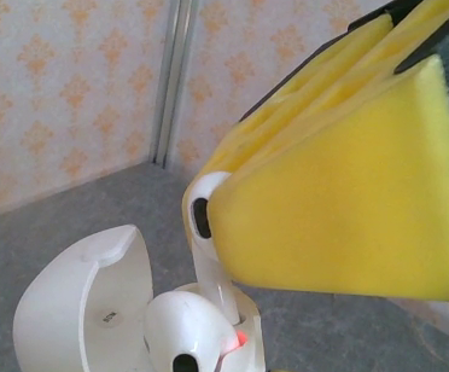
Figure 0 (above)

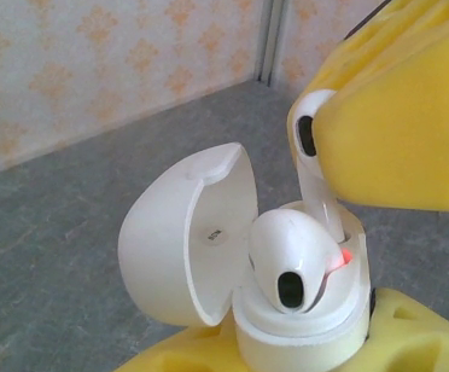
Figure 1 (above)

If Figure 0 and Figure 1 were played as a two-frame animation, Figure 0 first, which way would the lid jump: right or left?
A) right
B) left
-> A
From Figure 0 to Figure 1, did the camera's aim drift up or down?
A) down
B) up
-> A
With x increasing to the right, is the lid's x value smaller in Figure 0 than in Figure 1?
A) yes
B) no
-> A
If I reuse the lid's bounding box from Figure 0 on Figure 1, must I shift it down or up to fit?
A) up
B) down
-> A
